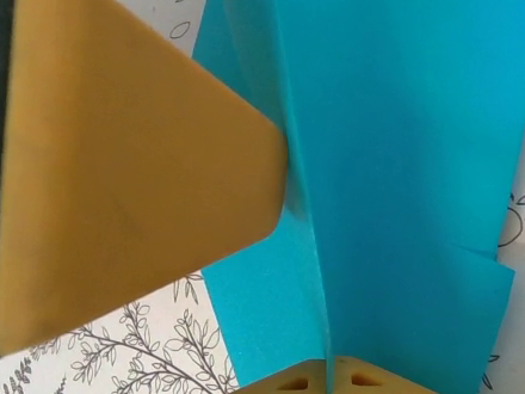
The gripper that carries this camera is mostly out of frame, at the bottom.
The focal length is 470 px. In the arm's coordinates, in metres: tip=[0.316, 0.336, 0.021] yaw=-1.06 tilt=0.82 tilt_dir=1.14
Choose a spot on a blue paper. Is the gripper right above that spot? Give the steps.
Blue paper: at (390, 44)
Spot straight below the gripper: (344, 378)
Gap right in the picture ≈ 0.017 m
Gap up in the picture ≈ 0.067 m
Picture right, in the arm's axes = (cos(yaw), sin(yaw)) = (cos(-1.06), sin(-1.06)) = (0.489, -0.872)
Picture up, in the arm's axes = (-sin(yaw), cos(yaw)) = (0.872, 0.489)
Move = gap right · picture right + gap up · picture up = 0.017 · (0.489, -0.872) + 0.067 · (0.872, 0.489) = (0.067, 0.018) m
Goal = tip + move = (0.316, 0.336) + (0.067, 0.018) = (0.383, 0.354) m
Length of the move = √(0.067² + 0.018²) = 0.069 m
Lined up (within 0.02 m)? 0.069 ≥ 0.02, so no
